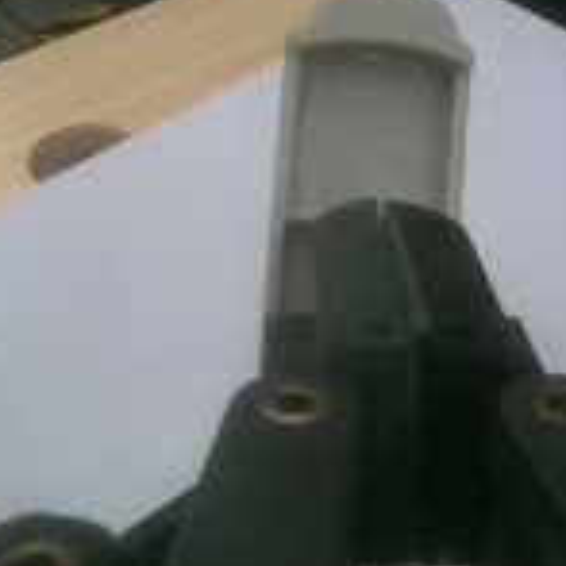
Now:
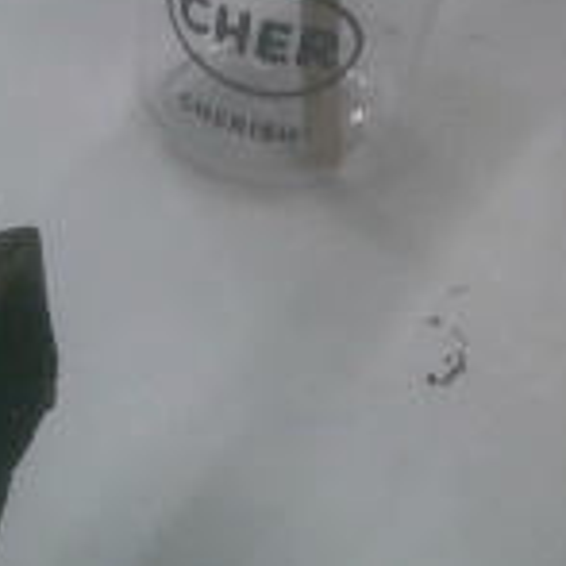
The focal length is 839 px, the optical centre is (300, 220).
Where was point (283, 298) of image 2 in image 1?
out of view
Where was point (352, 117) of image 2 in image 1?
out of view
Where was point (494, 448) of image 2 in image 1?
out of view
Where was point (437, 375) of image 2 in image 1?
out of view
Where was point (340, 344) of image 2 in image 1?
out of view
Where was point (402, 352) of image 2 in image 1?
out of view
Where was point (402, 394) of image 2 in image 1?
out of view
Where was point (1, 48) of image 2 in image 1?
out of view
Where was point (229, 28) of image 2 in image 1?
out of view
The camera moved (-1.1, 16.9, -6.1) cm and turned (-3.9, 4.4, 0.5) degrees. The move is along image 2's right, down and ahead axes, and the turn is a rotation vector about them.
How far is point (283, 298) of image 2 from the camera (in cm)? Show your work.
Same point in image 1: out of view, so can't triangulate
Depth by eye: about 19.4 cm
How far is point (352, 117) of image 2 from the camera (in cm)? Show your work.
Same point in image 1: out of view, so can't triangulate
Depth by eye: about 19.9 cm
